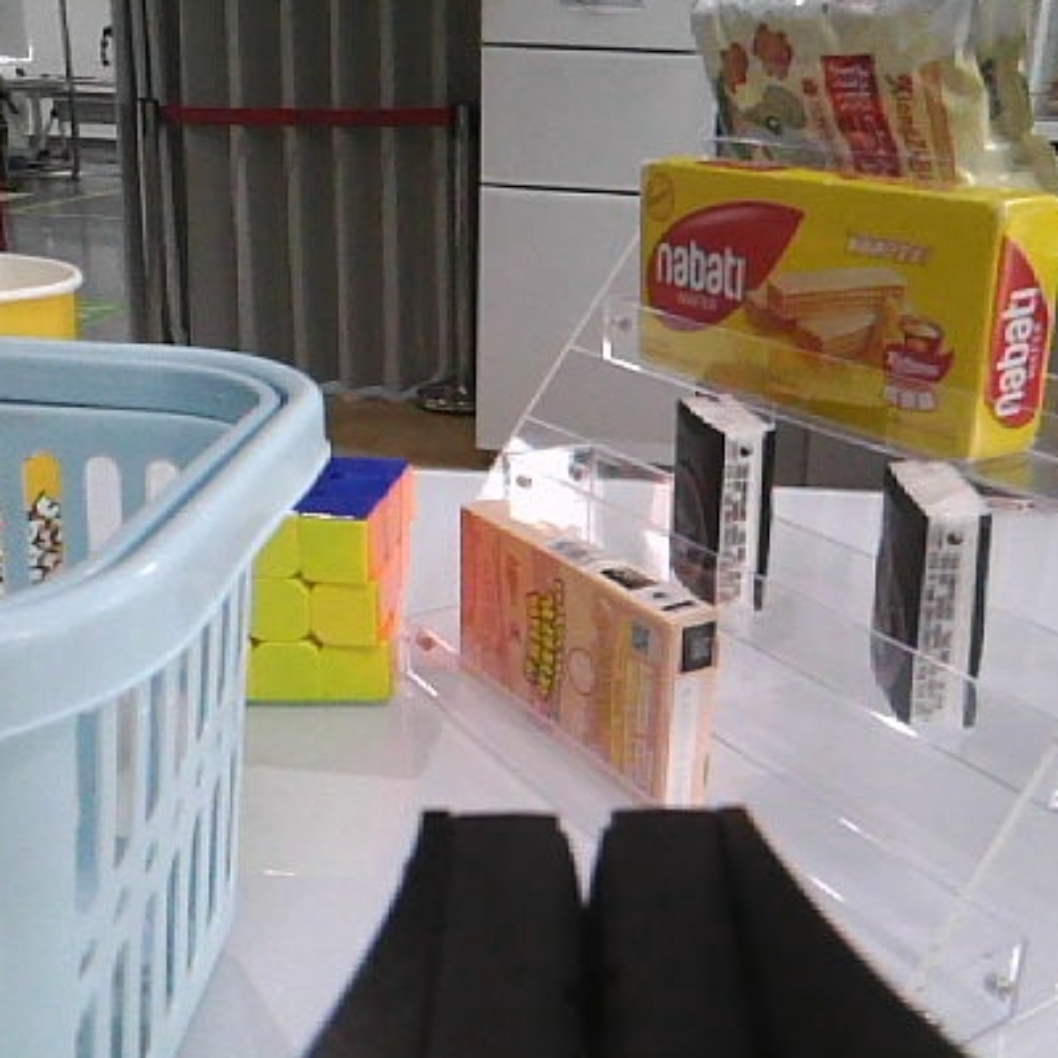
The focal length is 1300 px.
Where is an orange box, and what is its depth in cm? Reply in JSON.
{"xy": [871, 305], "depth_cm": 47.9}
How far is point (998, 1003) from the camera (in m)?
0.411
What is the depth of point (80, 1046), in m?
0.278
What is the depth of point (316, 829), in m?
0.490
